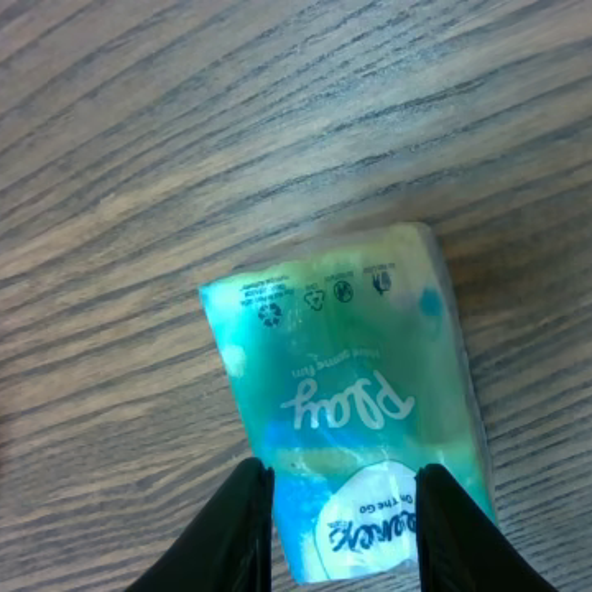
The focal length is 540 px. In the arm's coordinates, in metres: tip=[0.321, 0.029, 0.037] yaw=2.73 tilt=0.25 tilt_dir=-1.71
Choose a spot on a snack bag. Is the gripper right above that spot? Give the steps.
Snack bag: at (333, 321)
Going straight down, the gripper lands at: (358, 483)
Offset right in the image ≈ -0.004 m
Offset up in the image ≈ 0.030 m
Image right, in the arm's axes = (cos(yaw), sin(yaw)) = (cos(2.73), sin(2.73)) = (-0.916, 0.400)
Image up, in the arm's axes = (-sin(yaw), cos(yaw)) = (-0.400, -0.916)
Move = offset right * image right + offset up * image up = -0.004 * (-0.916, 0.400) + 0.030 * (-0.400, -0.916) = (-0.008, -0.029) m
Goal = tip + move = (0.321, 0.029) + (-0.008, -0.029) = (0.313, 0.000) m
Length of the move = sqrt((-0.008)^2 + (-0.029)^2) = 0.030 m
Lined up (within 0.02 m)? 0.030 >= 0.02, so no
